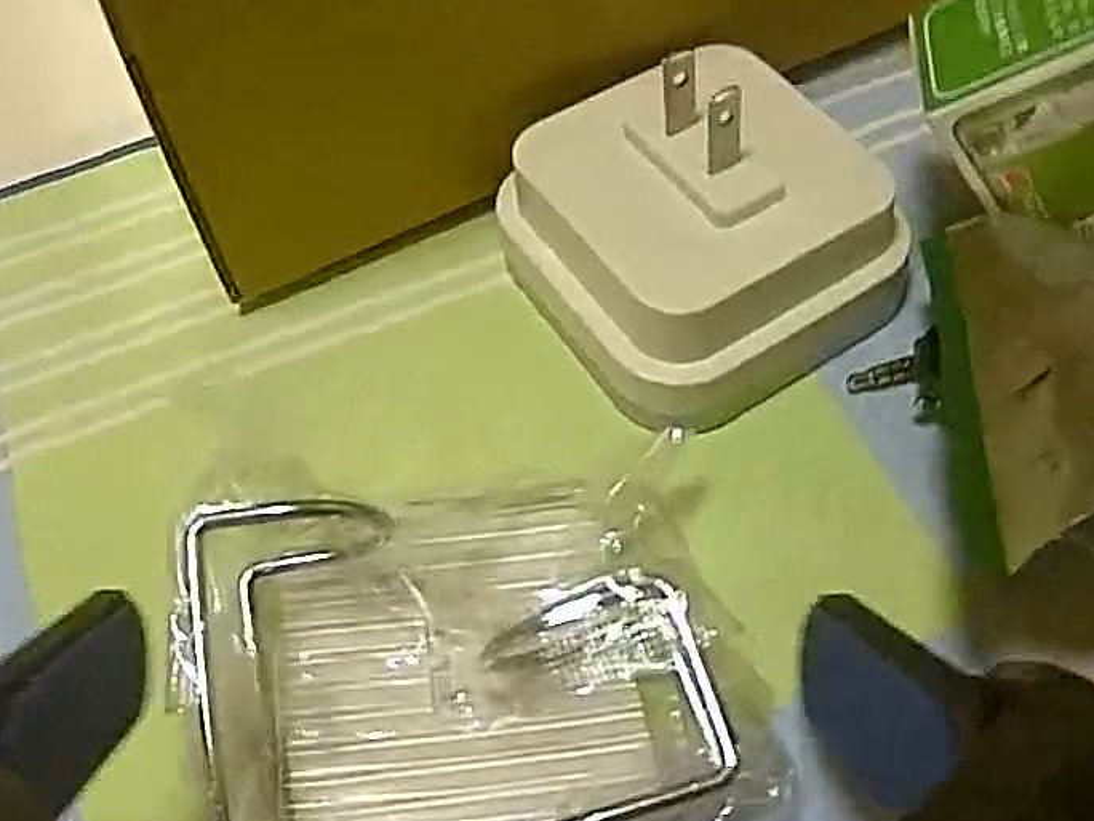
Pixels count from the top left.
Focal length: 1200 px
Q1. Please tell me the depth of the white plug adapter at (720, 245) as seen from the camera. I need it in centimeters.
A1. About 19.6cm from the camera.

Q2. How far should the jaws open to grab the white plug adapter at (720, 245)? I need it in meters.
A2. Probably around 0.064m.

